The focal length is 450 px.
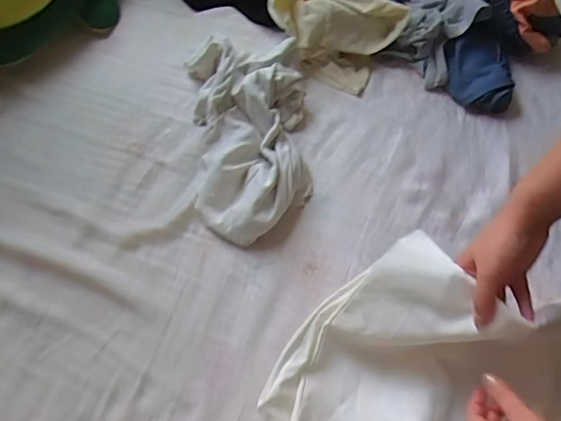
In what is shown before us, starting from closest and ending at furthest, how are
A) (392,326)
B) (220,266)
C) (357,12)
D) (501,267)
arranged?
(501,267)
(392,326)
(220,266)
(357,12)

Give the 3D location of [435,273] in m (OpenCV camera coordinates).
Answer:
(0.157, 0.064, 0.455)

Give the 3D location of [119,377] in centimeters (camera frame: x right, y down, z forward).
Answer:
(-19.2, 19.8, 53.2)

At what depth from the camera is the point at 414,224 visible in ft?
1.987

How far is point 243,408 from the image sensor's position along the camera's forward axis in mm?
513

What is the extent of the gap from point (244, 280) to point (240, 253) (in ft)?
0.121

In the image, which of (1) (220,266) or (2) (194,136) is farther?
(2) (194,136)

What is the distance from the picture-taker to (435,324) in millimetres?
459

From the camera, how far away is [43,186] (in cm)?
63.3

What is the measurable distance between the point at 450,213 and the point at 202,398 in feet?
1.310

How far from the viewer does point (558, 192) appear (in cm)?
38.7

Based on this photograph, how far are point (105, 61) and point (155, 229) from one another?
0.318 meters

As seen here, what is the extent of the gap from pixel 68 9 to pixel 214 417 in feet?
2.116

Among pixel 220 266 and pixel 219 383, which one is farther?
pixel 220 266

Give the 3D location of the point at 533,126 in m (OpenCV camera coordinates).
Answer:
(0.383, -0.127, 0.678)

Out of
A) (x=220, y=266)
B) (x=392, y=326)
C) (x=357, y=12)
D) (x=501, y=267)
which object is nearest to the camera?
(x=501, y=267)

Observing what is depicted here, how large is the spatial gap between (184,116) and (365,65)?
298mm

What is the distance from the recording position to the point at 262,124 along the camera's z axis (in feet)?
2.063

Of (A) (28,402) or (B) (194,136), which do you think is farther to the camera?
(B) (194,136)

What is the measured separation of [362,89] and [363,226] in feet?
0.761

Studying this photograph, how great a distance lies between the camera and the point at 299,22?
0.660 meters

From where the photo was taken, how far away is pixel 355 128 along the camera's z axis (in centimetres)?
67.8

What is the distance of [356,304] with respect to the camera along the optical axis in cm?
50.2
